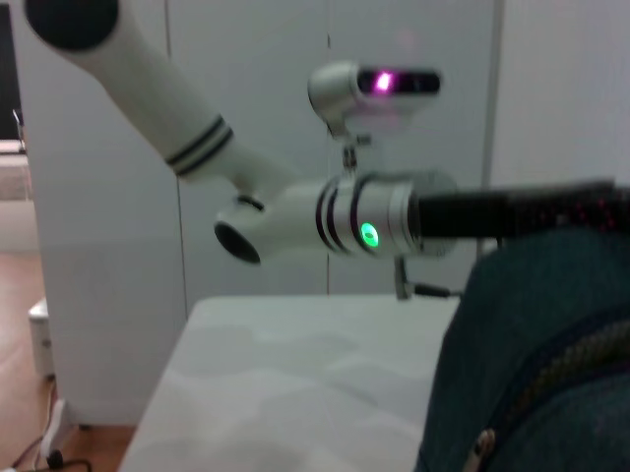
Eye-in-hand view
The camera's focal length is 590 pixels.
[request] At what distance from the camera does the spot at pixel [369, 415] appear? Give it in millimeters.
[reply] 494 mm
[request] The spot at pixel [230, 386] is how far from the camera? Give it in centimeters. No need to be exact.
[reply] 54 cm
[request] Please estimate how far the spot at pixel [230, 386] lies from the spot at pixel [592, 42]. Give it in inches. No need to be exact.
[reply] 24 in
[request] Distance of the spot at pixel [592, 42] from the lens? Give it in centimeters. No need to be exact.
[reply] 75 cm
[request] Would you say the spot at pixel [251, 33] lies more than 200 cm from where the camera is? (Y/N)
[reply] N
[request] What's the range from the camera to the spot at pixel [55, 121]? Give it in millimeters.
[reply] 1068 mm
